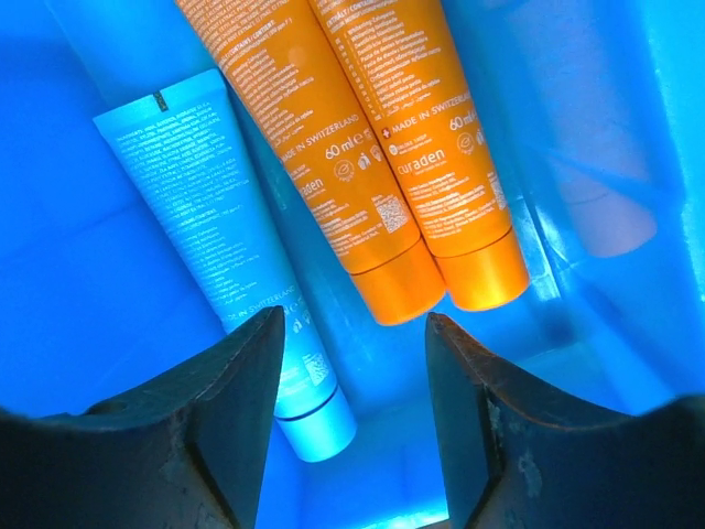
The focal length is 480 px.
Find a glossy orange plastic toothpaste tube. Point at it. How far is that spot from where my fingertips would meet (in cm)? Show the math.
Where the fingertips would meet: pixel (350, 320), depth ≈ 14.9 cm
Glossy orange plastic toothpaste tube: pixel (262, 35), depth ≈ 13.6 cm
Forward = object depth − fingertip depth = 13.6 − 14.9 = -1.3 cm
Right of the fingertips ≈ -2.5 cm
Down from the fingertips ≈ -8.3 cm
Straight-line distance = √(forward² + right² + down²) = √((-1.3)² + (-2.5)² + (-8.3)²) = 8.8 cm
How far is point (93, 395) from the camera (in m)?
0.13
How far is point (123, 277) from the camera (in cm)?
15.1
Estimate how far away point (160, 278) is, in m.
0.17
